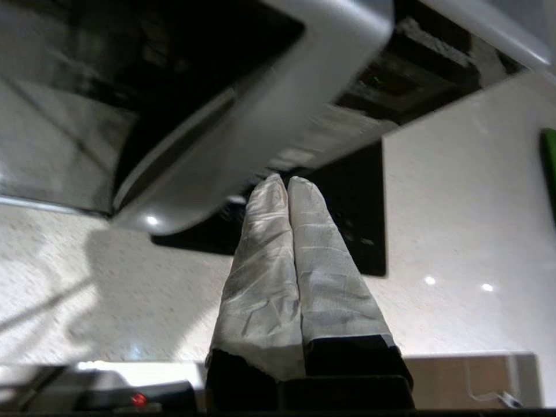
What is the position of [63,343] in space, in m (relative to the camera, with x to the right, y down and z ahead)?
(-0.166, 0.105, 0.277)

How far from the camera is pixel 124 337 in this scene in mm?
305

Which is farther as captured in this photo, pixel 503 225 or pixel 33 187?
pixel 503 225

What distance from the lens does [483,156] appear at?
2.496ft

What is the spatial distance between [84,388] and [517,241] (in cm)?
78.7

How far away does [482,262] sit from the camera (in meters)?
0.677

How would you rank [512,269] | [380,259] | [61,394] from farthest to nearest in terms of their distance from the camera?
[512,269] > [380,259] > [61,394]

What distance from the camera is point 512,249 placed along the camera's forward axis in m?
0.750

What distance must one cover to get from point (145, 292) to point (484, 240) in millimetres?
612

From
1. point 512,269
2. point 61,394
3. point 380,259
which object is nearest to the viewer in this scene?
point 61,394

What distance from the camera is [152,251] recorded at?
33.2 cm

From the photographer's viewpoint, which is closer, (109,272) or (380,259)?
(109,272)

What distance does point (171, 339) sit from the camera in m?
0.327

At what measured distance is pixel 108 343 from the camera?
0.971 feet

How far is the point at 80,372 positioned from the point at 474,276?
60.5 cm

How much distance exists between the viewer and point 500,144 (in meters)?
0.792

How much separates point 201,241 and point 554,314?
767 mm

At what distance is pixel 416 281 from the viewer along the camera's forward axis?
55.1 centimetres

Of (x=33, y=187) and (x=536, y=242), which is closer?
(x=33, y=187)

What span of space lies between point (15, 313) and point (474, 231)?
0.684 metres

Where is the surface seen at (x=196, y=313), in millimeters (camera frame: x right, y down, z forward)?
(-77, 98, 346)

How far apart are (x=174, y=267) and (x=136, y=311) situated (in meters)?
0.051

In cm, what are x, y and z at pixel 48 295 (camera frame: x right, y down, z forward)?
(-17.9, 6.8, 27.8)
